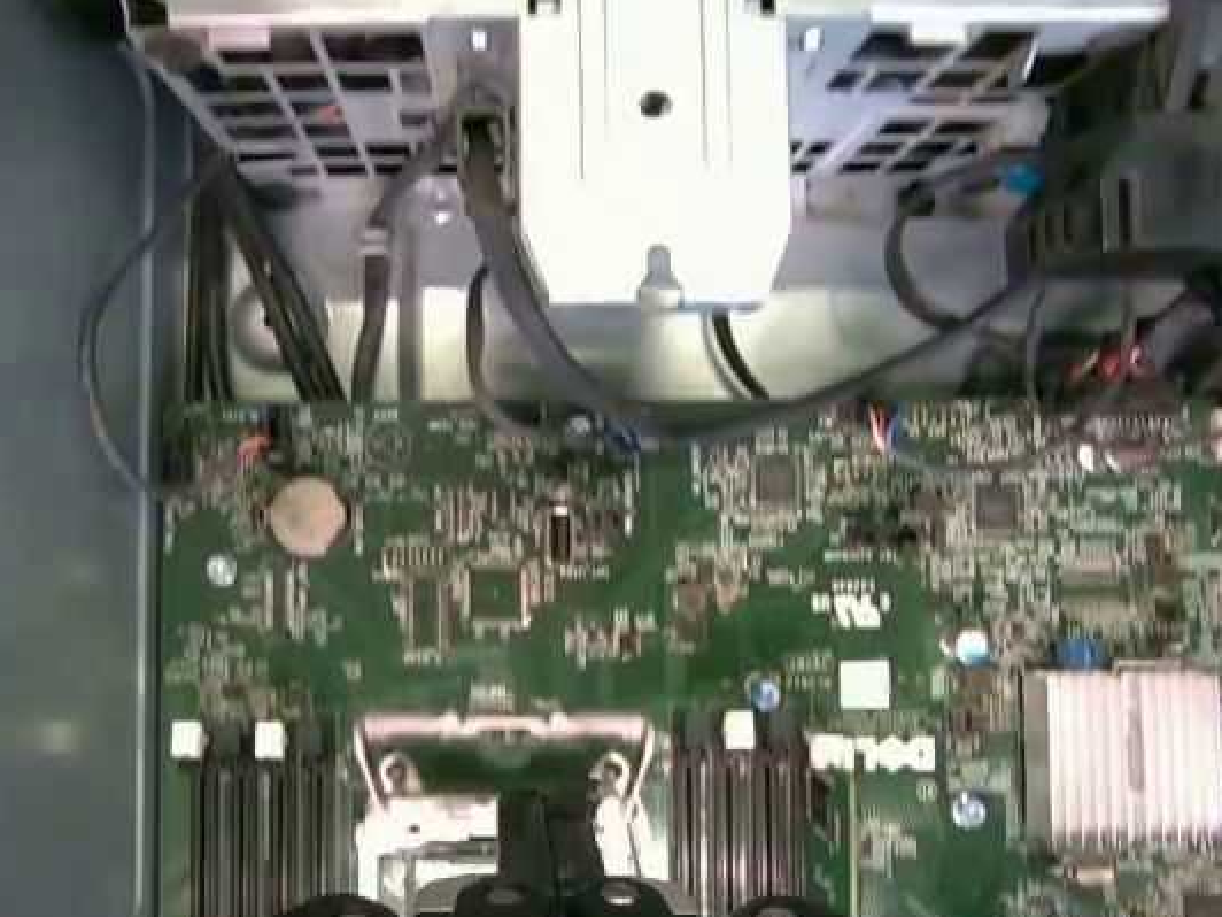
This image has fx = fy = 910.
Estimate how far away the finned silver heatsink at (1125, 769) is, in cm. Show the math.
True size ≈ 4.4 cm
Endpoints: (1125, 672), (1125, 846)
Size in pixels = 846 − 672 = 174 px
Distance from the camera = focal length × true size ÷ size in pixels = 910 × 4.4 ÷ 174 = 23.0 cm
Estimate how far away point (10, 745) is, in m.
0.172
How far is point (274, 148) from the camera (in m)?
0.230
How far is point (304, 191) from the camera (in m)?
0.261
